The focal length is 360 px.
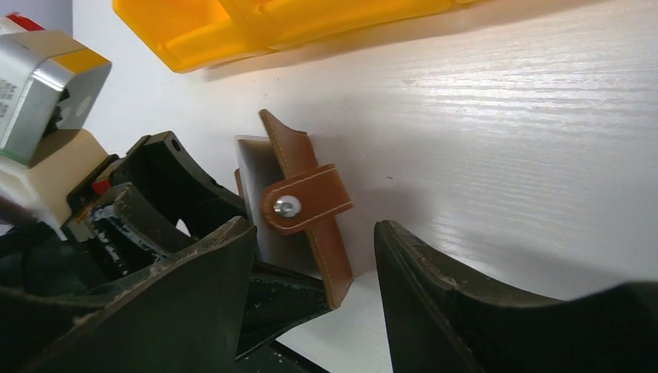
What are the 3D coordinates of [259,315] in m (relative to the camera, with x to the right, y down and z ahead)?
(-0.035, 0.065, 0.180)

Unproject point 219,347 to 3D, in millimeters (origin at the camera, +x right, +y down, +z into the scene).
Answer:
(-31, 46, 100)

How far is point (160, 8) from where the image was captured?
284 mm

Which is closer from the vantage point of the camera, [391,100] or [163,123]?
[391,100]

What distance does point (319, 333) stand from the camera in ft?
0.85

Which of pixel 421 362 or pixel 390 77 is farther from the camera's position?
pixel 390 77

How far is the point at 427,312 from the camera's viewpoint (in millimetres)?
82

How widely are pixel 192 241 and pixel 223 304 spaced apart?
6.4cm

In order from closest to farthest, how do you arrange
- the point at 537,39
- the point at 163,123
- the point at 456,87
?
1. the point at 537,39
2. the point at 456,87
3. the point at 163,123

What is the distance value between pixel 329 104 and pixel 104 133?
39.1 cm

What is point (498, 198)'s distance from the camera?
0.587 feet

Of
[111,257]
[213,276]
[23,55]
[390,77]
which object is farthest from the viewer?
[390,77]

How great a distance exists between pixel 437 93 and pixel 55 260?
8.10 inches

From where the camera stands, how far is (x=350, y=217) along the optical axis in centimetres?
23.5

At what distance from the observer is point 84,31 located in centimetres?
50.4

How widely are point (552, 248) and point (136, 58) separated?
0.45 meters

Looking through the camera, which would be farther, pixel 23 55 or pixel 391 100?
pixel 391 100

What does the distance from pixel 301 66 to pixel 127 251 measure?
0.17 m

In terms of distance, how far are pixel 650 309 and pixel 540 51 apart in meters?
0.16

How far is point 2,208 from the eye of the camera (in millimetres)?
146

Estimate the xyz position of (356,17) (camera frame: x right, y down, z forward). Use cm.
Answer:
(1.4, -8.8, 18.7)

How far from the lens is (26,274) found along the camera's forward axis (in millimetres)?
159

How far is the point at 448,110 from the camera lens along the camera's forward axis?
192 millimetres
